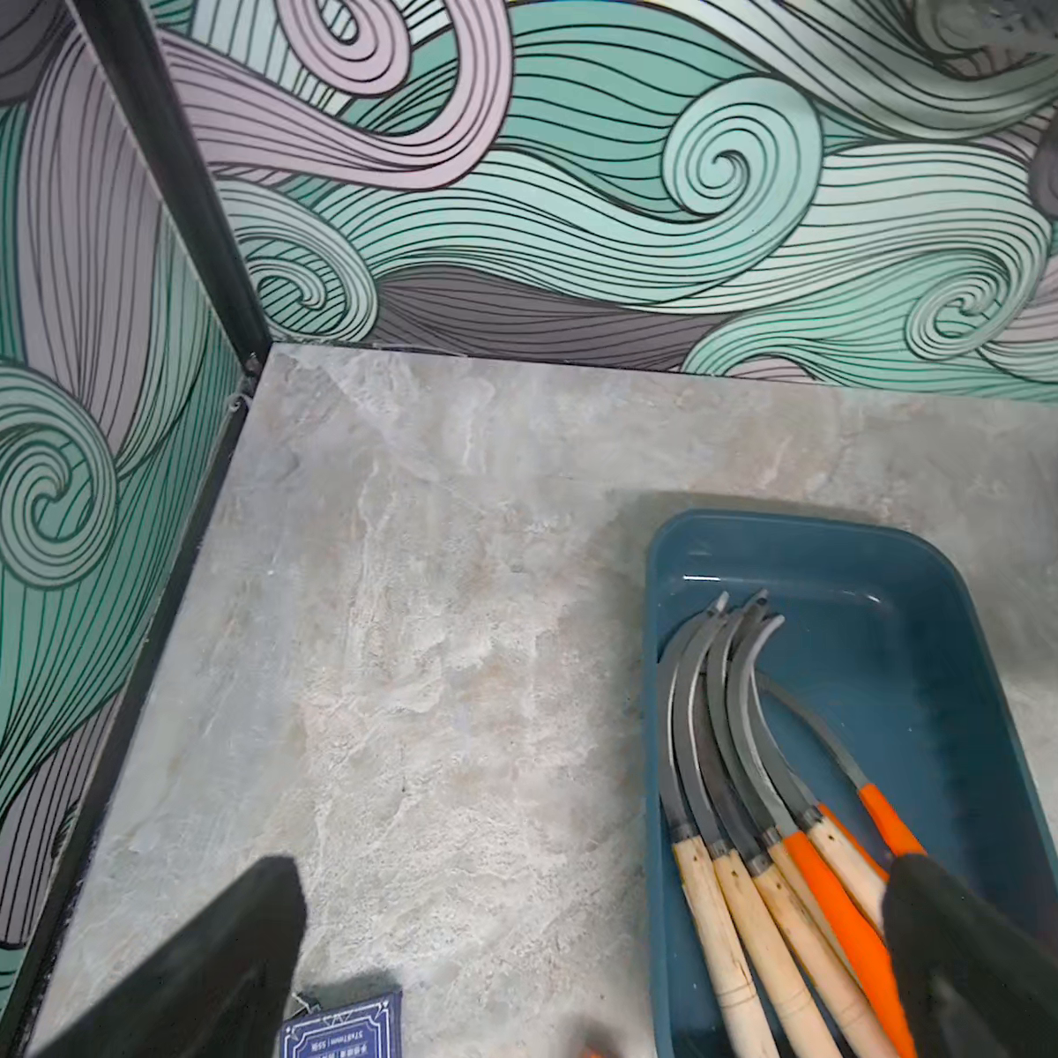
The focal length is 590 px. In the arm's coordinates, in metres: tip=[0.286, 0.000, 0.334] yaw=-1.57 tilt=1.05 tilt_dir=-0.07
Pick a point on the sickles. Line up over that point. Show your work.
Sickles: at (762, 826)
Where the gripper would land: (536, 926)
Gap right in the picture ≈ 0.150 m
Gap up in the picture ≈ 0.053 m
Picture right, in the arm's axes = (cos(yaw), sin(yaw)) = (cos(-1.57), sin(-1.57)) = (0.001, -1.000)
Picture up, in the arm's axes = (-sin(yaw), cos(yaw)) = (1.000, 0.001)
Move = gap right · picture right + gap up · picture up = 0.150 · (0.001, -1.000) + 0.053 · (1.000, 0.001) = (0.053, -0.150) m
New position = tip + move = (0.286, 0.000) + (0.053, -0.150) = (0.339, -0.150) m
Length of the move = √(0.053² + (-0.150)²) = 0.159 m
Lined up before moving (within 0.02 m)? 0.159 ≥ 0.02, so no
